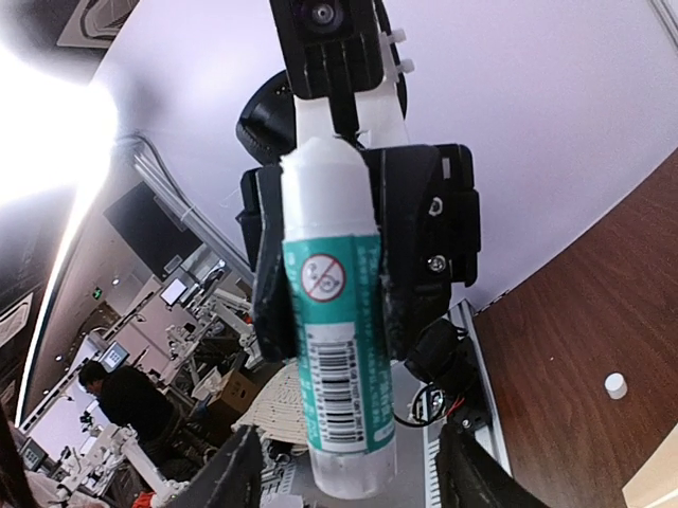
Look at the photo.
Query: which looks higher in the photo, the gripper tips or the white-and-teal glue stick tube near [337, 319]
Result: the white-and-teal glue stick tube near [337, 319]
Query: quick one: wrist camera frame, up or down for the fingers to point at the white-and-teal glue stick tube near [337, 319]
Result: up
